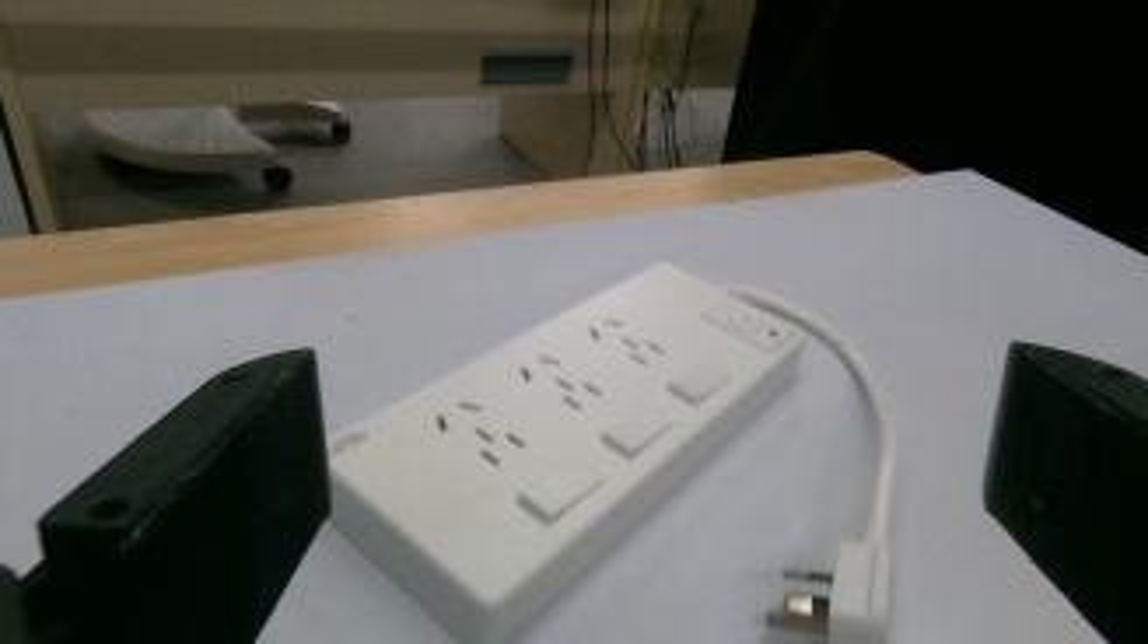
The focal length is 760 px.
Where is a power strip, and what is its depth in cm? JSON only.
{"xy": [509, 467], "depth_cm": 25.7}
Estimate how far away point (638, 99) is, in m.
1.738
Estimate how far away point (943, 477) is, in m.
0.325
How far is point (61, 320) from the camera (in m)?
0.324
